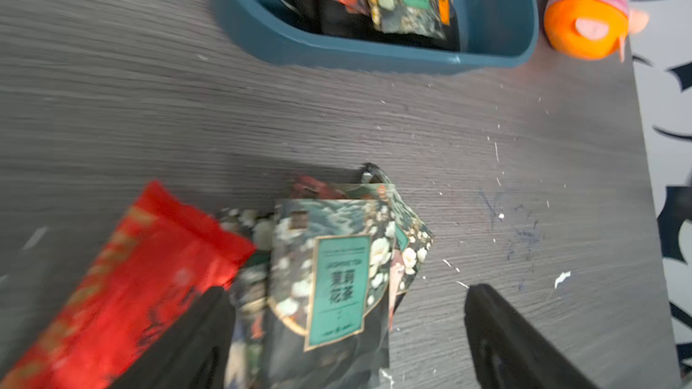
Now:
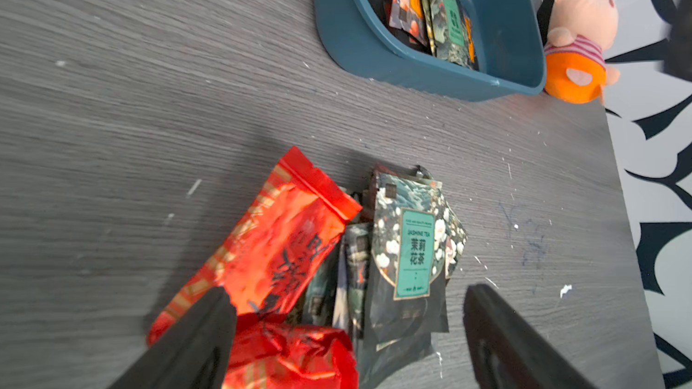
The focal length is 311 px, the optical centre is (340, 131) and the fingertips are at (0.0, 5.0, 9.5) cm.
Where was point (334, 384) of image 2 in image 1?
out of view
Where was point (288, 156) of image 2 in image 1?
[146, 195]
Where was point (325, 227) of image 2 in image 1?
[209, 274]
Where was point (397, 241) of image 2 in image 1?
[309, 280]
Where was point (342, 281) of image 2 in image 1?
[237, 335]
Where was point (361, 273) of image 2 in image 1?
[258, 325]
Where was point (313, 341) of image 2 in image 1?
out of view
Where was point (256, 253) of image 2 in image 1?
[109, 319]
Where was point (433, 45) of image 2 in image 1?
[377, 14]
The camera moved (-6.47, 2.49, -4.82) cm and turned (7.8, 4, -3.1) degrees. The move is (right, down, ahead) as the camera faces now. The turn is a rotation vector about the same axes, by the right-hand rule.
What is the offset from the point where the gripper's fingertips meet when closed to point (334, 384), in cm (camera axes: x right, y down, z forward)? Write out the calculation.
In image 1: out of view, so can't triangulate
Depth ≈ 15.2 cm
Right of the camera ≈ -0.3 cm
Down from the camera ≈ 11.6 cm
Offset = (right, down, depth) − fingertips = (-0.3, 11.6, 15.2) − (0.0, 5.0, 9.5) = (-0.3, 6.6, 5.7) cm
Between the fingers? no
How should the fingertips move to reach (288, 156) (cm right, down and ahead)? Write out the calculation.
In image 1: (146, 195)
Lens distortion: small
Without the rotation = (146, 195) rotated by (-7.8, -4, 3.1) degrees = (102, 233)
Disparity in x = 102 − 288 = -186 px
Pixels from centre = 102 − 340 = -238 px
Depth = (focal length × move right − pixels from centre × move ahead) / disparity = (311 × (-6.47) − (-238) × (-4.82)) / (-186) = (-2012.17 − 1147.16) / (-186) = -3159.33 / (-186) = 17.0 cm
Right of the camera = (x − centre x) × depth / focal length = (288 − 340) × 17.0 / 311 = -2.8 cm
Down from the camera = (y − centre y) × depth / focal length = (156 − 131) × 17.0 / 311 = 1.4 cm
Offset = (right, down, depth) − fingertips = (-2.8, 1.4, 17.0) − (0.0, 5.0, 9.5) = (-2.8, -3.6, 7.5) cm
Between the fingers? no
